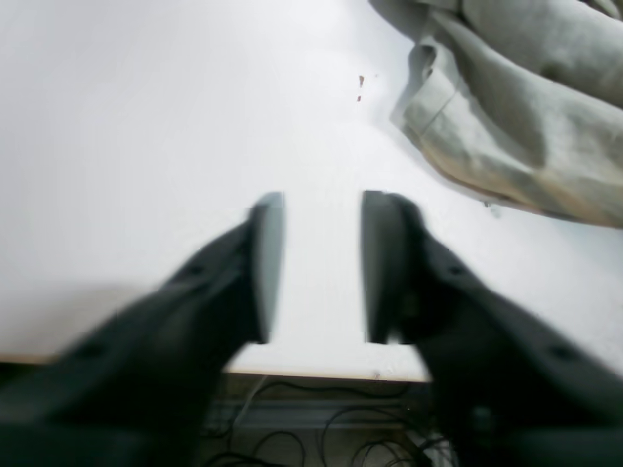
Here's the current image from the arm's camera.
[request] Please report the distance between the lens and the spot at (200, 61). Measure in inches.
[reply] Roughly 10.7 inches.
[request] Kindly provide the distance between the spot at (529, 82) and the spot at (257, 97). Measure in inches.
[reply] Roughly 6.7 inches.
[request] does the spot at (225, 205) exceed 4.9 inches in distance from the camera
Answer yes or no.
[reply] Yes.
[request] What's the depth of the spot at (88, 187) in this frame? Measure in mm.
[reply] Roughly 238 millimetres.
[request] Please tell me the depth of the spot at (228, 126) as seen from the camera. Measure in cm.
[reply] Roughly 24.2 centimetres.
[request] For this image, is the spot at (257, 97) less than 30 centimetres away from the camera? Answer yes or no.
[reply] Yes.
